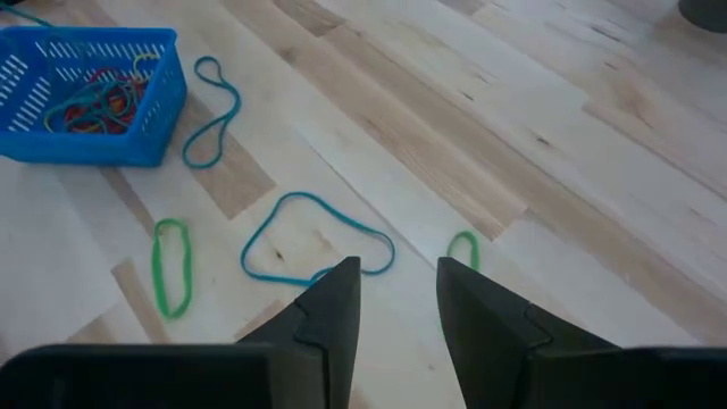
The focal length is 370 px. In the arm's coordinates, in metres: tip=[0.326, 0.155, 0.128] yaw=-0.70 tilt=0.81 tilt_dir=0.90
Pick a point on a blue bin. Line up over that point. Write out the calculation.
Blue bin: pixel (51, 56)
Spot straight below the gripper: (387, 331)
Gap right in the image: about -0.294 m
Gap up in the image: about 0.230 m
Image right, in the arm's axes = (cos(yaw), sin(yaw)) = (cos(-0.70), sin(-0.70)) = (0.765, -0.644)
Image up, in the arm's axes = (-sin(yaw), cos(yaw)) = (0.644, 0.765)
Move = gap right * image right + gap up * image up = -0.294 * (0.765, -0.644) + 0.230 * (0.644, 0.765) = (-0.077, 0.365) m
New position = tip + move = (0.326, 0.155) + (-0.077, 0.365) = (0.249, 0.520) m
Distance to move = sqrt((-0.077)^2 + 0.365^2) = 0.373 m
Lined up already (within 0.02 m)? 0.373 >= 0.02, so no
